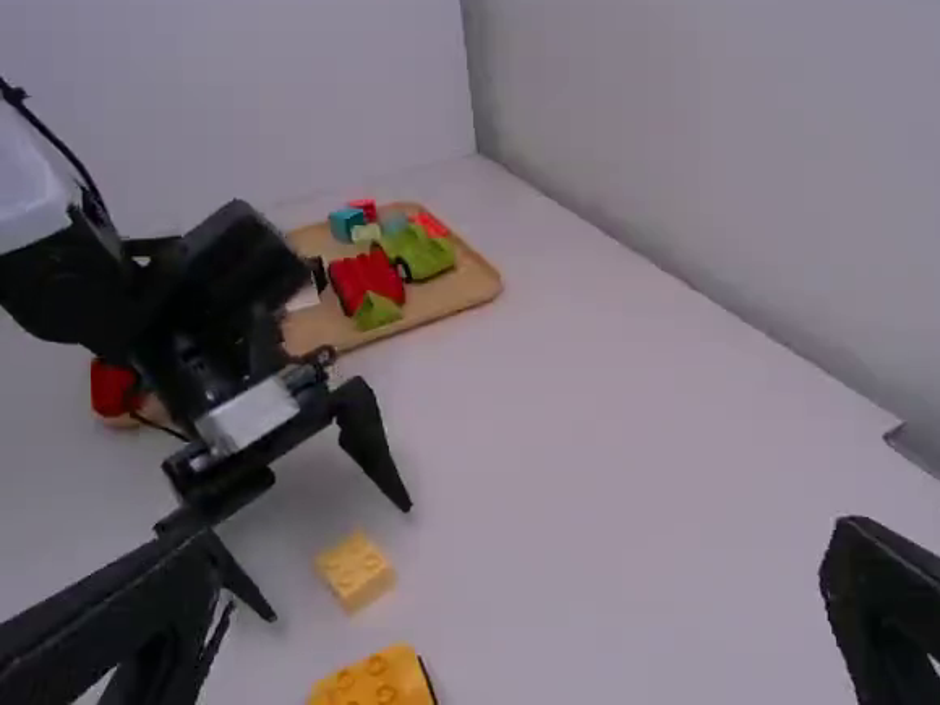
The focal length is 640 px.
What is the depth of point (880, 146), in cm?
44.3
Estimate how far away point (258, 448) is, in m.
0.366
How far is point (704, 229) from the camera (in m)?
0.628
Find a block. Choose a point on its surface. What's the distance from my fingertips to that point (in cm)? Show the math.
Where the fingertips would meet: pixel (525, 556), depth ≈ 9.5 cm
Block: pixel (354, 568), depth ≈ 37.1 cm
Ahead = object depth − fingertip depth = 37.1 − 9.5 = 27.6 cm
Right of the fingertips ≈ -9.8 cm
Down from the fingertips ≈ 10.9 cm
Total distance = √(ahead² + right² + down²) = √(27.6² + (-9.8)² + 10.9²) = 31.3 cm
